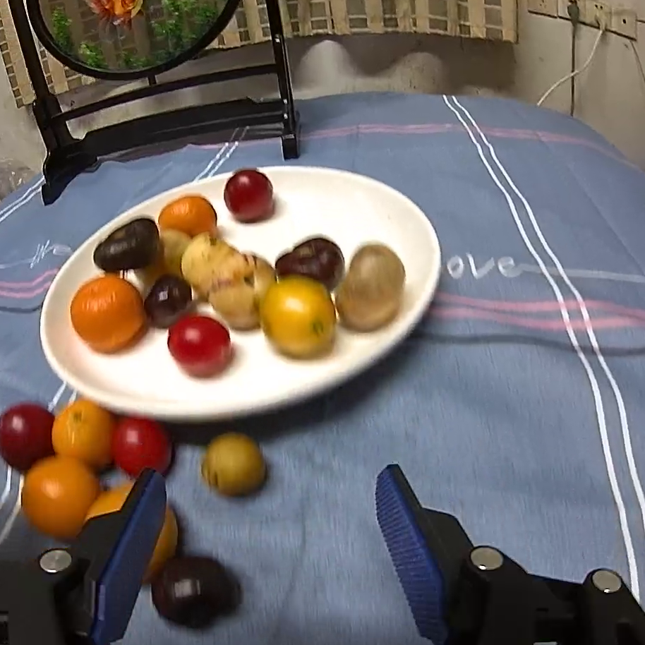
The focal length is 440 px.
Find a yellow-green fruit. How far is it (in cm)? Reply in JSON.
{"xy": [234, 466], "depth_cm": 17.2}
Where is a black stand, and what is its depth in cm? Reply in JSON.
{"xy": [69, 157], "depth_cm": 53.8}
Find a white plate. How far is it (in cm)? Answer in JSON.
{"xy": [348, 208], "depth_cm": 31.1}
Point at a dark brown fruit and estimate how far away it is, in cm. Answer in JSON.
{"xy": [132, 246], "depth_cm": 24.4}
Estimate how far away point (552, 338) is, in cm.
20.6
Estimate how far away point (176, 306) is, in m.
0.250
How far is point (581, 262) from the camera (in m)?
0.242
